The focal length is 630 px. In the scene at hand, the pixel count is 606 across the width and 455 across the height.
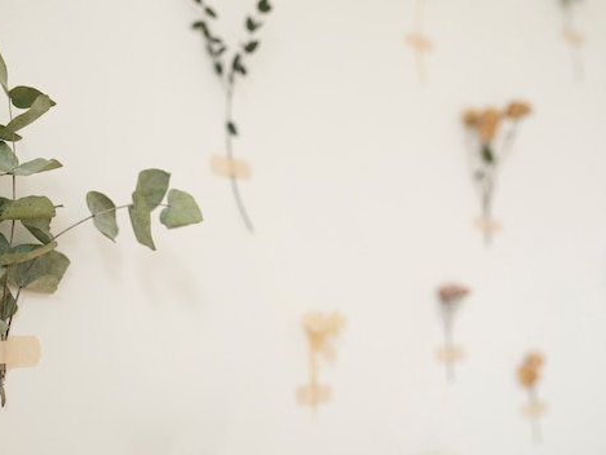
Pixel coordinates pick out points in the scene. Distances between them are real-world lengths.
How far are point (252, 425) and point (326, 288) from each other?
0.29 m

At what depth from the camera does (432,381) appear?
4.29ft

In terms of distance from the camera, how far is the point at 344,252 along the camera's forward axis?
48.0 inches

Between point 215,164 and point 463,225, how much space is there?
0.66 meters

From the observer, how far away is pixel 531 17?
1.72 metres

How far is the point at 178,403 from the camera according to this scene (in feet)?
3.09

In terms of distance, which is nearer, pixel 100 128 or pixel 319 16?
pixel 100 128

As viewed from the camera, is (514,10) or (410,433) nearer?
(410,433)

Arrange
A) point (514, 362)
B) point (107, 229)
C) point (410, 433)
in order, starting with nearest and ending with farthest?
point (107, 229) < point (410, 433) < point (514, 362)

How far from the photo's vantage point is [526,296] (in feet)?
5.04

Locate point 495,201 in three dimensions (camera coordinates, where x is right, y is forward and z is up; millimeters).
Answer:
(466, 1528, 64)

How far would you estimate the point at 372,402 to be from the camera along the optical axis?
3.93ft

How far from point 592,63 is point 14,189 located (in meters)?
1.64

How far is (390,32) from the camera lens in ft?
4.56

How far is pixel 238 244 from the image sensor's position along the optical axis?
107cm

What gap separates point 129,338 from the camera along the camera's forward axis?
901mm

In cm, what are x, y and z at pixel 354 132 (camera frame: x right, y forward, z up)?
(11, 128, 19)

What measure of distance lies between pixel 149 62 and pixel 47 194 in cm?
29

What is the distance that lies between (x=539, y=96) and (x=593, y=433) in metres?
0.88

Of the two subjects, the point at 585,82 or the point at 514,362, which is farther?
the point at 585,82

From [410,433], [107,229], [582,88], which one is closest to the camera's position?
[107,229]

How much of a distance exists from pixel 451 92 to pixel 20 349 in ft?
3.61

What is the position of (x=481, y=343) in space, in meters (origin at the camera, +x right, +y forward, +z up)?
(0.40, 1.42, -0.26)
